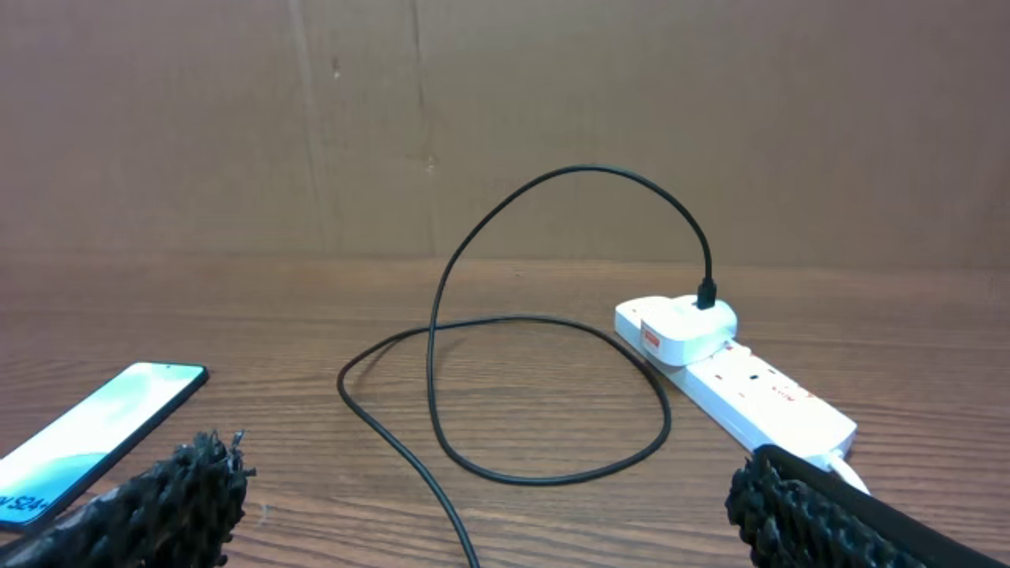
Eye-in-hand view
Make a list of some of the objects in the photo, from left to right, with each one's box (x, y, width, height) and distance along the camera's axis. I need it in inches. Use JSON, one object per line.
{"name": "smartphone", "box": [0, 363, 208, 167], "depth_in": 13.1}
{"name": "white power adapter", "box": [615, 295, 253, 199], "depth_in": 13.4}

